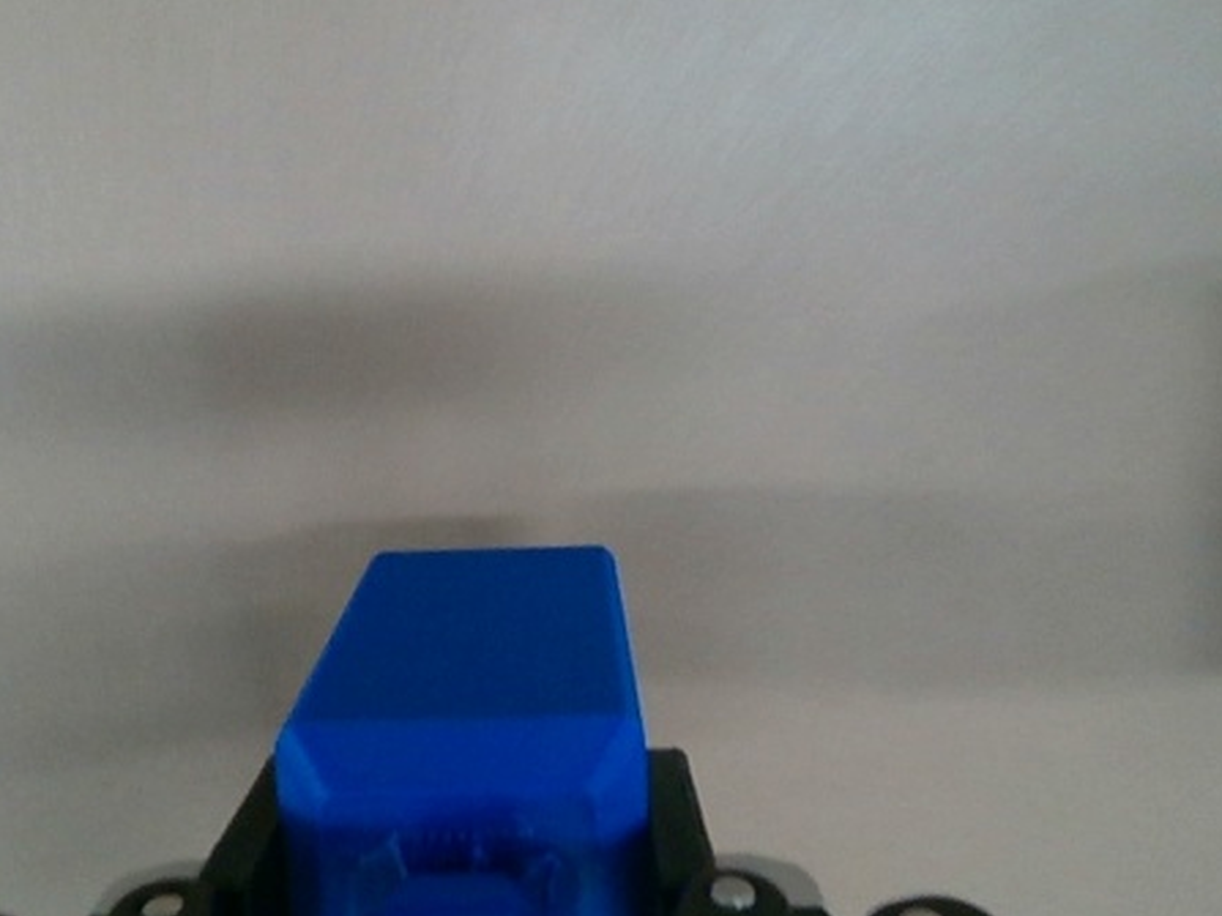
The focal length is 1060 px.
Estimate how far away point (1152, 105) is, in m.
0.232
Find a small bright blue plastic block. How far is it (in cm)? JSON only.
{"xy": [463, 747], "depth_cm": 12.7}
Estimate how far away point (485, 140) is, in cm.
23.4
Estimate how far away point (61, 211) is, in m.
0.238
